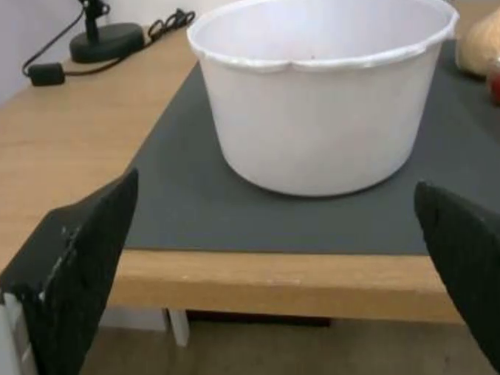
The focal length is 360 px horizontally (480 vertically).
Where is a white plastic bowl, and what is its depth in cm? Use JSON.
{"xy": [323, 88], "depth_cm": 23.2}
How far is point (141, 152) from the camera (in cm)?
37.5
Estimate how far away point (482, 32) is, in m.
0.40
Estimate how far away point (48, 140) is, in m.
0.43
